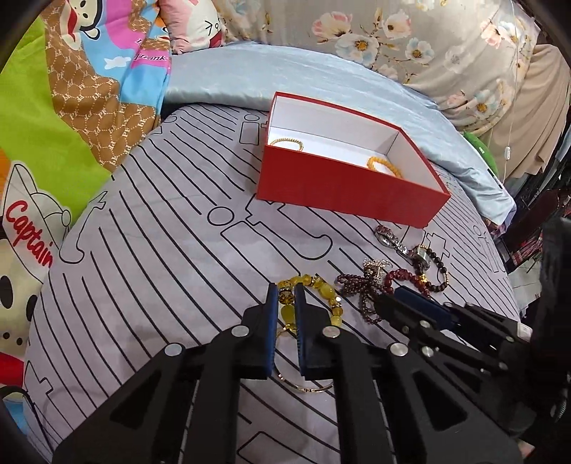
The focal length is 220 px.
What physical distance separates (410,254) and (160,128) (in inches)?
15.57

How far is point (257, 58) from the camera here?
58.1cm

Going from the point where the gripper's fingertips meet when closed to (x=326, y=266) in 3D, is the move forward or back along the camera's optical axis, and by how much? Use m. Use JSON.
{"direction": "forward", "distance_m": 0.067}

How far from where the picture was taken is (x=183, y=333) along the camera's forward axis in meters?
0.136

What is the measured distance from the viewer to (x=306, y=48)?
81.7 centimetres

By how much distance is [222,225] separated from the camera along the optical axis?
0.650ft

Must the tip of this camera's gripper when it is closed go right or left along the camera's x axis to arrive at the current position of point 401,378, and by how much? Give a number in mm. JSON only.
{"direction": "right", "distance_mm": 36}

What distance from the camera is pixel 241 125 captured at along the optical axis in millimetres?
321

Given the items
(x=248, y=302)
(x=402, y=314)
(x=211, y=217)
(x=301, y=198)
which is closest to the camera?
(x=402, y=314)

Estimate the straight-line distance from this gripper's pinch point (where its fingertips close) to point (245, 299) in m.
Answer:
0.049

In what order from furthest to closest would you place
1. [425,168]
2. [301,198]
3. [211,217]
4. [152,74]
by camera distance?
[152,74] > [425,168] > [301,198] > [211,217]

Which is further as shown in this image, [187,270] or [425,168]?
[425,168]

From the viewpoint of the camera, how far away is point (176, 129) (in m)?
0.283

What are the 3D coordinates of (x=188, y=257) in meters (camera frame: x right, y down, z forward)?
(-0.081, 0.022, 0.172)

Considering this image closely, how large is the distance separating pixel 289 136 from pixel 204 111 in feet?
0.545

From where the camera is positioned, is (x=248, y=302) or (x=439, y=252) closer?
(x=248, y=302)

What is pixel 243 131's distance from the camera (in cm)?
31.0

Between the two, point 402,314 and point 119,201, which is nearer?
point 402,314

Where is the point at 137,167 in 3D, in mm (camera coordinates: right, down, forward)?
(-181, -80, 217)

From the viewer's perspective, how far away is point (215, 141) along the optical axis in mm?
279

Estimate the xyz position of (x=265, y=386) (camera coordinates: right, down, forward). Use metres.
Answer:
(-0.014, 0.109, 0.127)

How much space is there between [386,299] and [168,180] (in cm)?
24.4

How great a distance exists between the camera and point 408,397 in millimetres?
41

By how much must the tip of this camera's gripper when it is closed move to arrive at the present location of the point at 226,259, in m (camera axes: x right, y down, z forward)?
(-0.049, -0.012, 0.049)

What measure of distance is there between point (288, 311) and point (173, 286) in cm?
9.3

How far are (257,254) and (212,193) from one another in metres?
0.085

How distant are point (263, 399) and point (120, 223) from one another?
7.77 inches
